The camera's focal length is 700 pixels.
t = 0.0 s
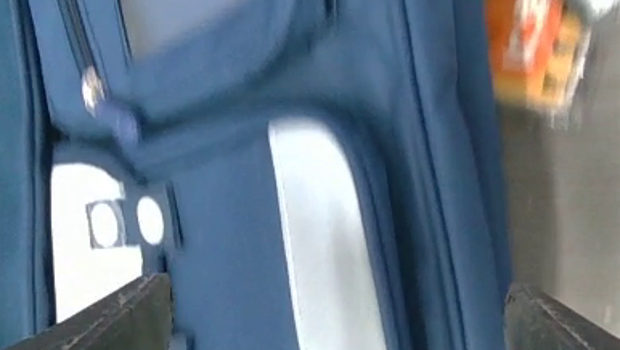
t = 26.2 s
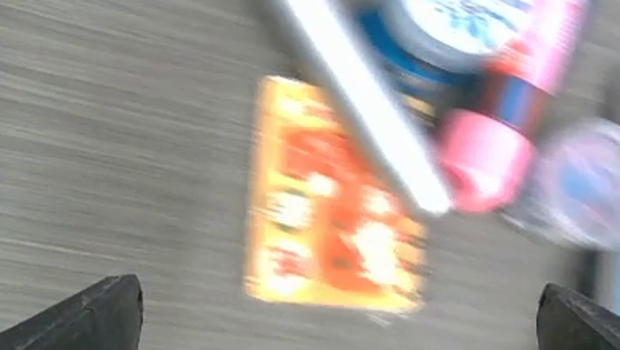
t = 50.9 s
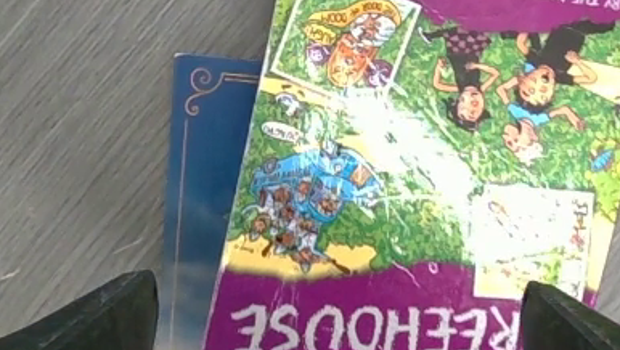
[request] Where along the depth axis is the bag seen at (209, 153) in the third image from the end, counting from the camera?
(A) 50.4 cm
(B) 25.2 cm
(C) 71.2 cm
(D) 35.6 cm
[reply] B
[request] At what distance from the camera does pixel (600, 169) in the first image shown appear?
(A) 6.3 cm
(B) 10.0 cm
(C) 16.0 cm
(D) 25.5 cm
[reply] D
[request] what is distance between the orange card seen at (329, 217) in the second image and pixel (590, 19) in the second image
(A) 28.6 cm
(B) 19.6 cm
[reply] B
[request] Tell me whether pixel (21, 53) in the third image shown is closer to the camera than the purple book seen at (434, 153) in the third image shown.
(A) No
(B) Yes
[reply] A
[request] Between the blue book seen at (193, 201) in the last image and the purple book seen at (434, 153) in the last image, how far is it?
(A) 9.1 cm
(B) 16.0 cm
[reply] A
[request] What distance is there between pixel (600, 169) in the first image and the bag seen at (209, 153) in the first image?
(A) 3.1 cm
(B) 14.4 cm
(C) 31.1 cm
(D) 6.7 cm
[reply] B
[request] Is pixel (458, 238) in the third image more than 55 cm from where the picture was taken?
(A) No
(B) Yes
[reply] A
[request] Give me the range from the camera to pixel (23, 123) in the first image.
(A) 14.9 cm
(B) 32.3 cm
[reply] B
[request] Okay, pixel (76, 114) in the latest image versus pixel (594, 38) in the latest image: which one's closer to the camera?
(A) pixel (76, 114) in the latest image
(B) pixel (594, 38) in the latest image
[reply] B
